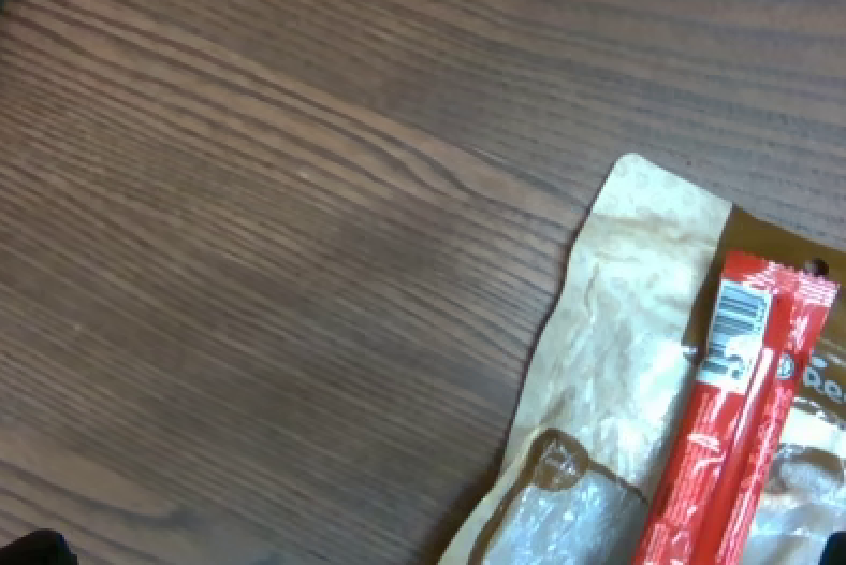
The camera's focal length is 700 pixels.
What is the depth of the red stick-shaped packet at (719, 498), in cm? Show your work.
Real size: about 2.7 cm
Edges: (663, 481), (755, 510)
Size in pixels = sqrt((755 - 663)^2 + (510 - 481)^2) = 96 px
Distance from the camera = focal length * real size / size in pixels = 700 * 2.7 / 96 = 19.7 cm
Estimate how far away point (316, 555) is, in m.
0.255
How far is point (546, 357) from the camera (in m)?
0.246
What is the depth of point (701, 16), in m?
0.251
